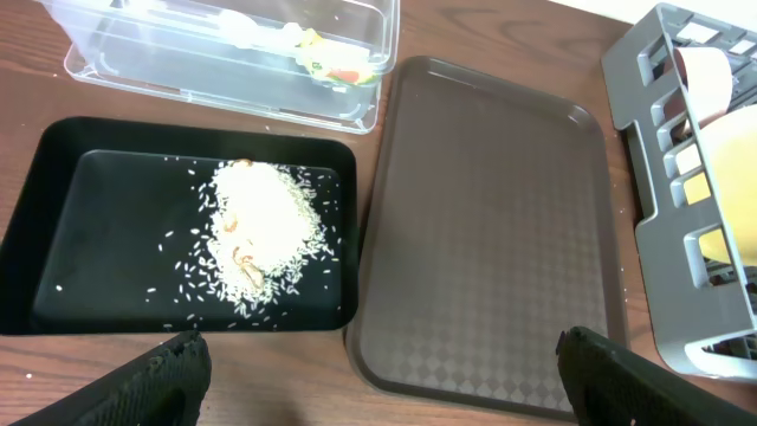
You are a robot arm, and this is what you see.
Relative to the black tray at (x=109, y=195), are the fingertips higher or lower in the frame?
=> lower
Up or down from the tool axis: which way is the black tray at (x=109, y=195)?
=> down
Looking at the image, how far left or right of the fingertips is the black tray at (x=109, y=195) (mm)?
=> 250 millimeters left
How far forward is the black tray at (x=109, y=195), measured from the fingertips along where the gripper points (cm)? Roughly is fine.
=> about 25 centimeters
